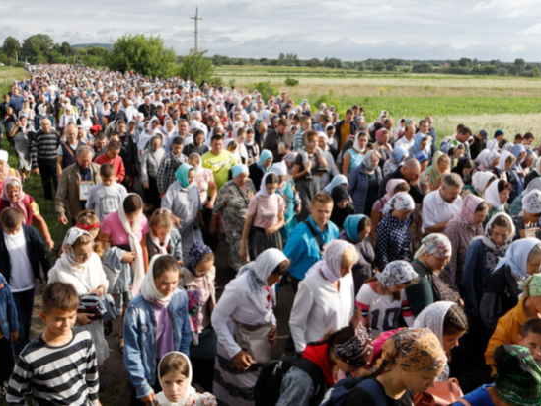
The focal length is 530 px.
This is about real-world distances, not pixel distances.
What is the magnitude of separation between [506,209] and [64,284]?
6301mm

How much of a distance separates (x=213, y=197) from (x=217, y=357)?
3.94 metres

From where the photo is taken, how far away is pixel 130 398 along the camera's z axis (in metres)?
4.41

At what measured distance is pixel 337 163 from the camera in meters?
10.5

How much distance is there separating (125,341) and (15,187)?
3.17 m

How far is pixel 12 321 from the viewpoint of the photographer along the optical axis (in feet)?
14.6

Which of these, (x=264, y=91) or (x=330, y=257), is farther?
(x=264, y=91)

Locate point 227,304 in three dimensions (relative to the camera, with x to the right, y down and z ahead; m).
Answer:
(-0.32, 0.77, 4.00)

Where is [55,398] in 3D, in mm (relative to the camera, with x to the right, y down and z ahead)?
(-1365, 1243, 3358)

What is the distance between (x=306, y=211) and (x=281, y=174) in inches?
41.3

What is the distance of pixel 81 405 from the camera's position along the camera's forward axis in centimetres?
350

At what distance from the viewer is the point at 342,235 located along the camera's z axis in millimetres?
5438

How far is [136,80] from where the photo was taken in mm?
33734

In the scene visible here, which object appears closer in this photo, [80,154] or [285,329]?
[285,329]

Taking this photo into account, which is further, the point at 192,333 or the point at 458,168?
the point at 458,168

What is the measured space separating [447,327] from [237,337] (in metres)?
1.61

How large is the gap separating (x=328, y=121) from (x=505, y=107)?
3943 centimetres

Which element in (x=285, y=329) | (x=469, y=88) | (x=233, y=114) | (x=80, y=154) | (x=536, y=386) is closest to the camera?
(x=536, y=386)

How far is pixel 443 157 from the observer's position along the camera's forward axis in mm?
7318

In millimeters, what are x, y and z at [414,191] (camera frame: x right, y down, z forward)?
(1888, -156, 6968)

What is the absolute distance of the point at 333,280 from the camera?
13.4 ft

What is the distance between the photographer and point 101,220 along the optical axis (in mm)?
6418

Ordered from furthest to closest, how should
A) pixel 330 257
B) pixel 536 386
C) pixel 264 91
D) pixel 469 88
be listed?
pixel 469 88 → pixel 264 91 → pixel 330 257 → pixel 536 386
